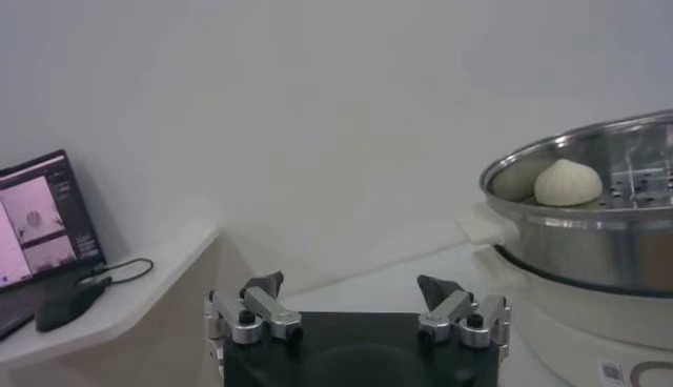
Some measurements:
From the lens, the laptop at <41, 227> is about 28 inches away.
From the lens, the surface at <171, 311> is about 32 inches away.
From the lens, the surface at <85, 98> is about 27 inches away.
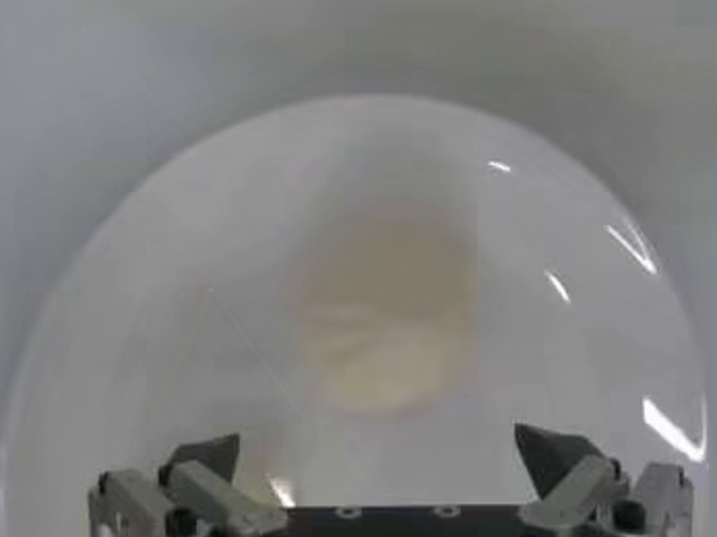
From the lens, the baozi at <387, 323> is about 12 inches away.
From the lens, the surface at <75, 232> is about 11 inches away.
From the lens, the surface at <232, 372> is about 12 inches away.
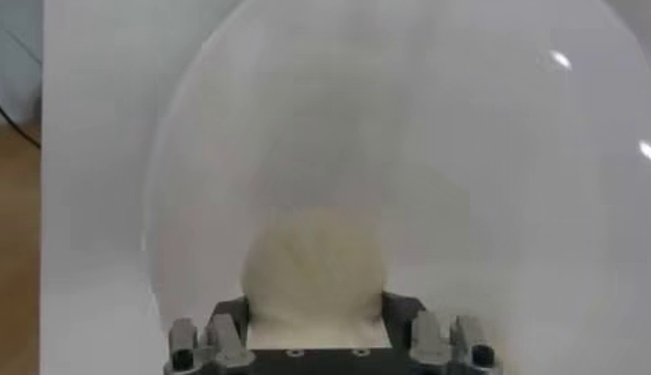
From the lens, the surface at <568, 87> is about 11 inches away.
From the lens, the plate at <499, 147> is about 11 inches away.
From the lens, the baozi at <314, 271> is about 9 inches away.
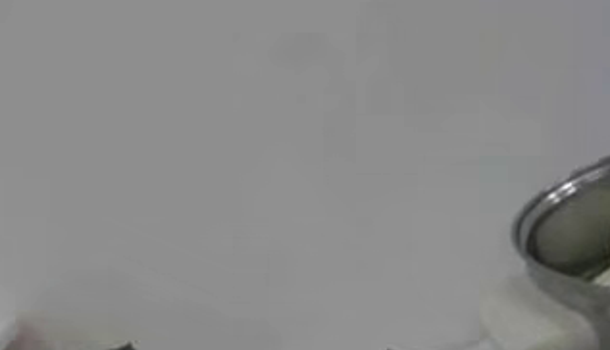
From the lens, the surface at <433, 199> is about 28 inches away.
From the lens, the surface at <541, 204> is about 18 inches away.
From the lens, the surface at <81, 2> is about 26 inches away.
